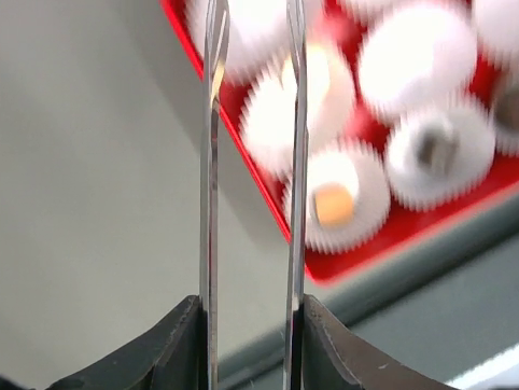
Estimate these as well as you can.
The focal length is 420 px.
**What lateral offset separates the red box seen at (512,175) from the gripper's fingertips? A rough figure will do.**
right 0.18 m

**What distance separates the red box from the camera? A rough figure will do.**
around 0.28 m

